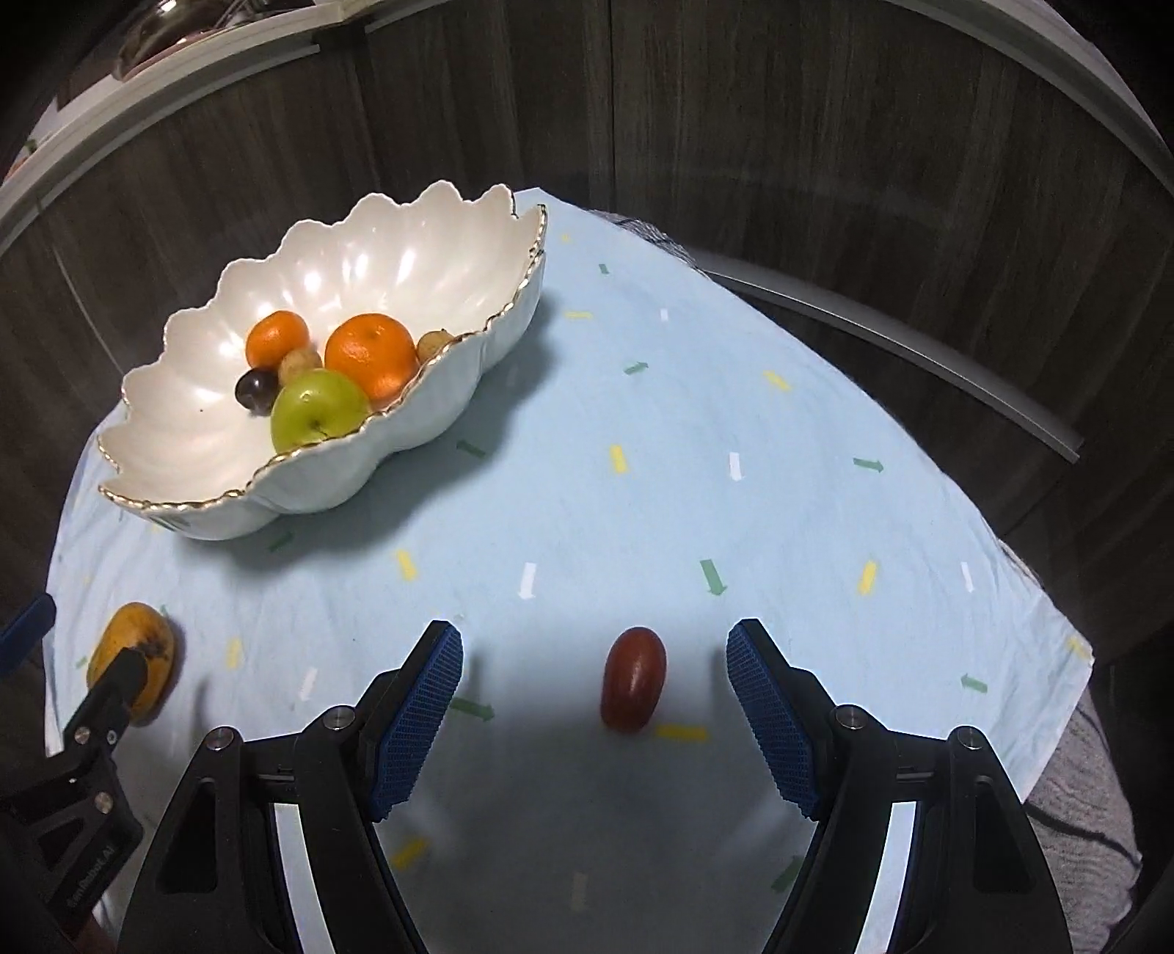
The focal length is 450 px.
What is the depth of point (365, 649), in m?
0.145
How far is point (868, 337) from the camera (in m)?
0.364
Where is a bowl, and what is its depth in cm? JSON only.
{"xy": [450, 263], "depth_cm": 25.9}
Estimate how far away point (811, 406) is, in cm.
19.8
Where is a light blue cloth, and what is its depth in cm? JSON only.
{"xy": [569, 836], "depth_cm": 10.9}
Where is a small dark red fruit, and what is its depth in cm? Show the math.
Location: (637, 664)
Endpoints: (604, 672), (662, 687)
Span in pixels = sqrt((662 - 604)^2 + (687 - 672)^2) = 60 px
Physical span: about 1.8 cm
Distance from the camera = focal length * physical span / span in pixels = 450 * 1.8 / 60 = 13.5 cm
